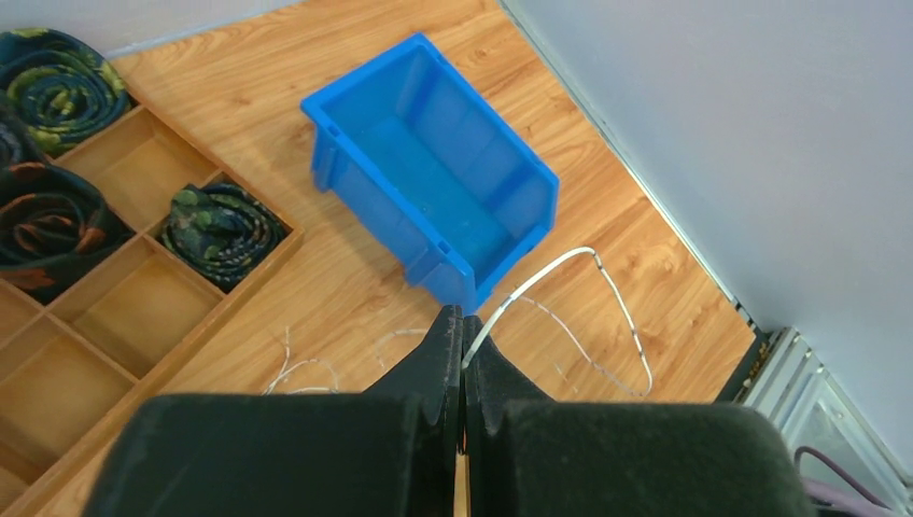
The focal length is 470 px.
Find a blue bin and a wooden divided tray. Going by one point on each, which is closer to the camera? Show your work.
Blue bin: pixel (445, 185), depth ≈ 54.4 cm
Wooden divided tray: pixel (96, 347), depth ≈ 34.5 cm
Depths: 34.5 < 54.4
Closer: wooden divided tray
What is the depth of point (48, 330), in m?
0.348
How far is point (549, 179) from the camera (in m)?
0.462
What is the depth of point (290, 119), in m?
0.499
